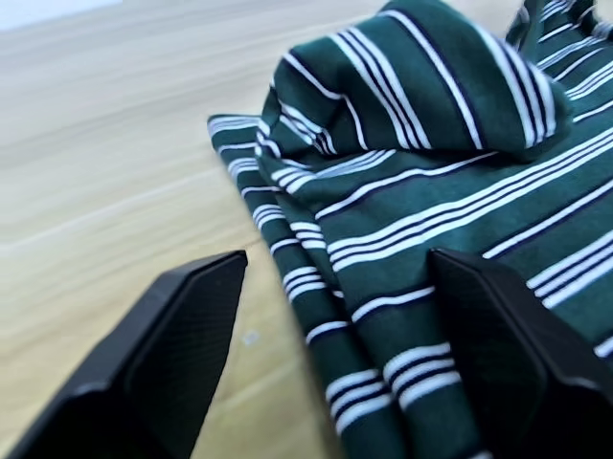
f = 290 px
[INFO] 3D dist the spot at (317, 444) to the spot at (599, 317): 0.091 metres.
[INFO] which nearer the spot at (317, 444) or the spot at (406, 109): The spot at (317, 444).
[INFO] camera distance difference the spot at (497, 244) vs the spot at (463, 286): 0.025 metres.
[INFO] depth reading for the spot at (310, 317): 0.096 metres.
